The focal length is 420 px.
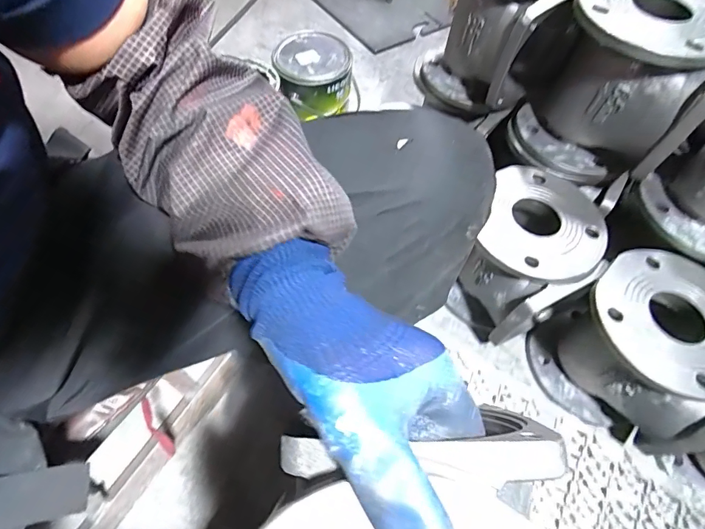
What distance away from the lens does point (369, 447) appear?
0.177 metres

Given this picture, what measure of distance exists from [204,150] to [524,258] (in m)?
0.434

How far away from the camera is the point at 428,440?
20.8cm

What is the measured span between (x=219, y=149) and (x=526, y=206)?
47.9 cm

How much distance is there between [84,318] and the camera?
272 millimetres

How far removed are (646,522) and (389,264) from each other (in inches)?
14.17

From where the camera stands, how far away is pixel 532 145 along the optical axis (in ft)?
2.022

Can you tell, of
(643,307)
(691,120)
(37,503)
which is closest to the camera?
(37,503)

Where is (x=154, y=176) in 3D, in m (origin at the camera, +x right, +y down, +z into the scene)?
(-0.132, -0.059, 0.265)

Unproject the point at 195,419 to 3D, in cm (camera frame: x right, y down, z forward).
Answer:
(-22.5, 21.9, 59.5)

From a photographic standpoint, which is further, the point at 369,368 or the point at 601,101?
the point at 601,101

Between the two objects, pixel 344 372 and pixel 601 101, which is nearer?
pixel 344 372

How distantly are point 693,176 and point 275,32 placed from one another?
0.945 metres

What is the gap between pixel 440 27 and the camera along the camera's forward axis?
41.16 inches

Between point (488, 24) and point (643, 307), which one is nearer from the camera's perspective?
point (643, 307)

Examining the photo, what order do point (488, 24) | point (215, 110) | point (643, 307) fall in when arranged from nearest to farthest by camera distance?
1. point (215, 110)
2. point (643, 307)
3. point (488, 24)

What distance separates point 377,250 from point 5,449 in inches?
10.88

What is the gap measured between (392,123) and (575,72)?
1.459ft

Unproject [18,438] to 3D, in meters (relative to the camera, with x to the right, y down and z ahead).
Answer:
(-0.223, 0.115, 0.273)

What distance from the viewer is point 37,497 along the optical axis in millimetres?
275

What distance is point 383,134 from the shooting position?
0.278 m

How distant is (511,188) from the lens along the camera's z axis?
58.8cm

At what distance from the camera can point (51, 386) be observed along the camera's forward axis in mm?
278
